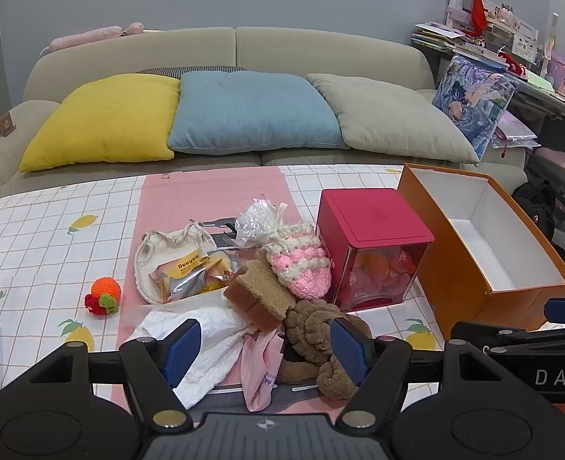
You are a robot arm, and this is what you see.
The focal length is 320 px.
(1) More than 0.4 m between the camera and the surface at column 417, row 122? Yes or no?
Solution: Yes.
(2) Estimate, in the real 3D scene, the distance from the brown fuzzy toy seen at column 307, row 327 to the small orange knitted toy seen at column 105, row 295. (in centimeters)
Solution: Roughly 24.6 cm.
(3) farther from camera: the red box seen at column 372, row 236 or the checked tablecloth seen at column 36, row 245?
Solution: The checked tablecloth.
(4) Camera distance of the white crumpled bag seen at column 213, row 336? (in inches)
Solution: Roughly 12.4 in.
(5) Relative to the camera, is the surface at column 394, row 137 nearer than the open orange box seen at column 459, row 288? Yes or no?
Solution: No.
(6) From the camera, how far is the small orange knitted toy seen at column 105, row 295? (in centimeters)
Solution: Roughly 34.4 cm.
